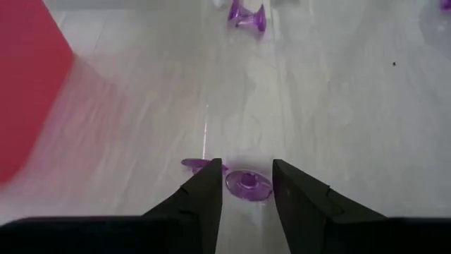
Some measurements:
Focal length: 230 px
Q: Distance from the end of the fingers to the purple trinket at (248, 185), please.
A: Roughly 0.013 metres
